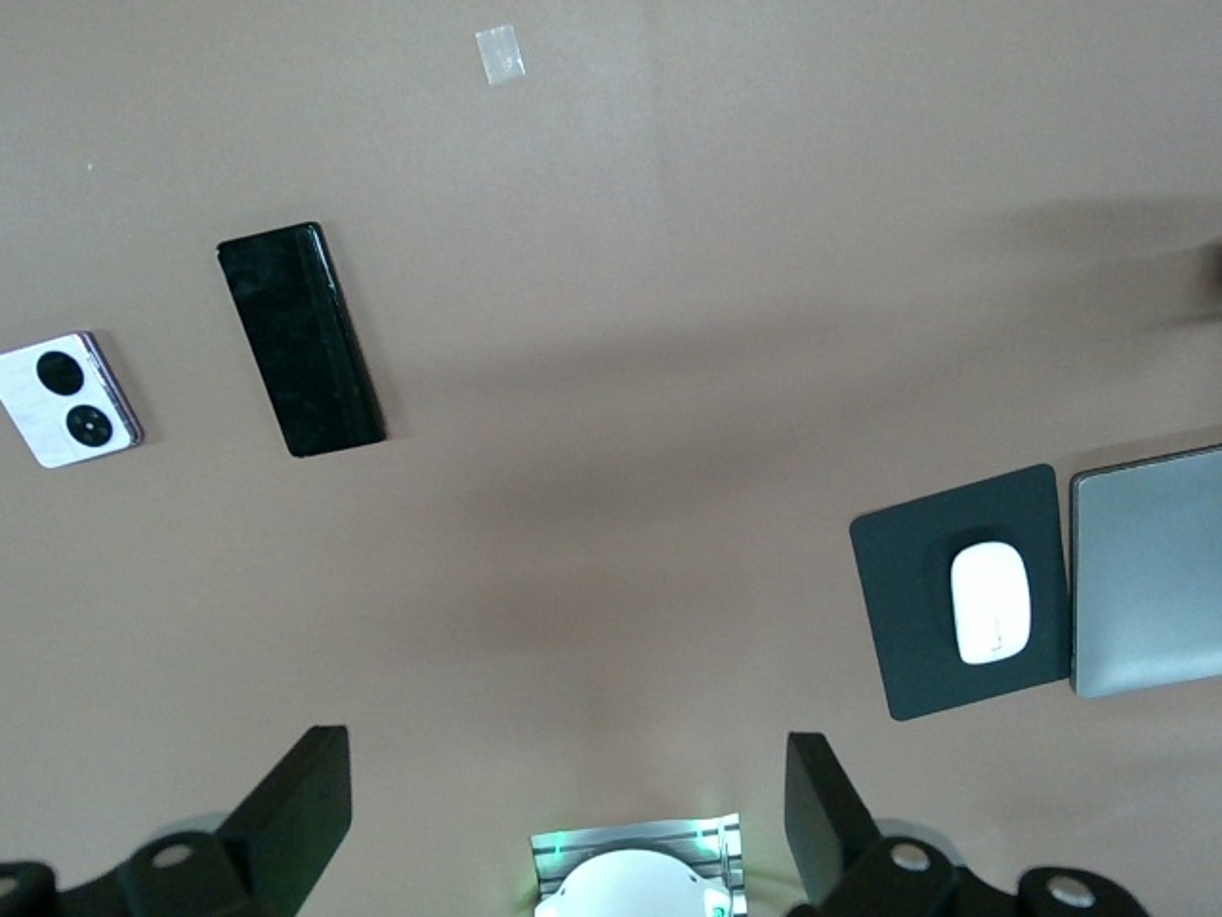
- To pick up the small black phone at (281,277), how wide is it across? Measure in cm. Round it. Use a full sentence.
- The estimated width of the small black phone at (281,277) is 7 centimetres.
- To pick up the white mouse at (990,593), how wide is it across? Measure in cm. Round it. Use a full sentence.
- The estimated width of the white mouse at (990,593) is 6 centimetres.
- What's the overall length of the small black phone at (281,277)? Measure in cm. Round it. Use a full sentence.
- In the real world, the longest dimension of the small black phone at (281,277) is about 16 centimetres.
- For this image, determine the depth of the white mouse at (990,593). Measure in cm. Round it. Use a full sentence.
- The estimated depth of the white mouse at (990,593) from the camera is 58 centimetres.
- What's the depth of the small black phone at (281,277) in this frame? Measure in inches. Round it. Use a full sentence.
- The z-distance from the camera to the small black phone at (281,277) is 20 inches.
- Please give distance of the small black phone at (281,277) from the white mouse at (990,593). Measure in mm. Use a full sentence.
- Measured in 3D, the distance from the small black phone at (281,277) to the white mouse at (990,593) is 574 millimetres.
